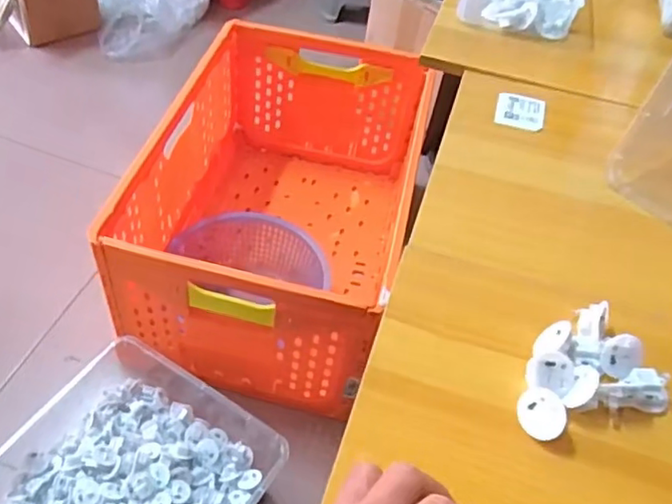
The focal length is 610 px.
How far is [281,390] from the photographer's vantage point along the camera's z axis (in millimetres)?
928

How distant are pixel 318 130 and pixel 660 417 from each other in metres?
0.98

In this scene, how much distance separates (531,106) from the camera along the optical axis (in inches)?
26.85

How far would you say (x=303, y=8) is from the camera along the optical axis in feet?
5.80

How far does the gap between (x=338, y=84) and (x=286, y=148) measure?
7.54 inches

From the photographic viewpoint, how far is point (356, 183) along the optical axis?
1.31 m

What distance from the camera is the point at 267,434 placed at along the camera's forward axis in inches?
31.72

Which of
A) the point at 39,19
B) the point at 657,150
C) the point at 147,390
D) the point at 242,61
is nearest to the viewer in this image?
the point at 657,150

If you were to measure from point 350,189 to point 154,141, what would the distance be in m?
0.50

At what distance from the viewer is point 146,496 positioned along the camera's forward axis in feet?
2.35

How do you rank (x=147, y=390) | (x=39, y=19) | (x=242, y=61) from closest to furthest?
(x=147, y=390) < (x=242, y=61) < (x=39, y=19)

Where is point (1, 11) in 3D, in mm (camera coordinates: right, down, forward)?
(-837, -601, 1474)

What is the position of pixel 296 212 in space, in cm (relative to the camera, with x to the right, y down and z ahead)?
(-8.3, -8.1, 124.8)

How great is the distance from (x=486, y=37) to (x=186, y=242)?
572mm

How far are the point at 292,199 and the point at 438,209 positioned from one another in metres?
0.73

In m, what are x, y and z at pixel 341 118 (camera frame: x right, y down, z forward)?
(0.008, -0.277, 1.276)

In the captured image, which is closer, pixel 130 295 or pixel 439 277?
pixel 439 277

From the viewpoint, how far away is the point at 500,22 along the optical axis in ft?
2.59

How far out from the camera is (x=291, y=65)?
1.21 metres

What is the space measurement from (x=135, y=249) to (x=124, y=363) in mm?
246

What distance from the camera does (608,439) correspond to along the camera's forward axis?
0.43 meters

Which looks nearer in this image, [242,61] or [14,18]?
[242,61]

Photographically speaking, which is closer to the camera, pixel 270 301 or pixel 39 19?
pixel 270 301
